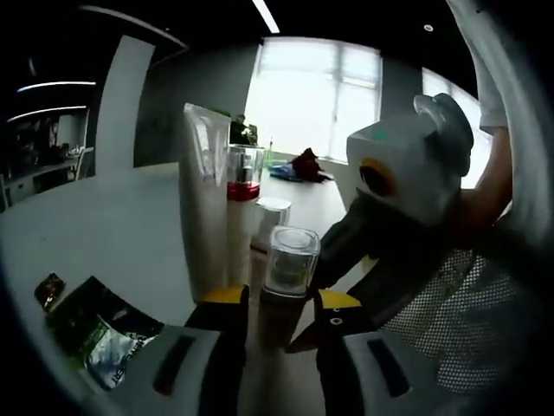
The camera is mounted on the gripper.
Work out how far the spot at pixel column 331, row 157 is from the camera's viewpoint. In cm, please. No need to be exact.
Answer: 226 cm
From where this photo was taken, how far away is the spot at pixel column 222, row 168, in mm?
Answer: 130 mm
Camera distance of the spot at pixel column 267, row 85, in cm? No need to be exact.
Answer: 216 cm
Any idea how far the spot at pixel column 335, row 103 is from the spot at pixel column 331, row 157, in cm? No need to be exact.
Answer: 74 cm
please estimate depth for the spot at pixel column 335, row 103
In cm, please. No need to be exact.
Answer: 205 cm
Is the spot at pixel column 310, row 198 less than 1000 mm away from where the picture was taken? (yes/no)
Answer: Yes
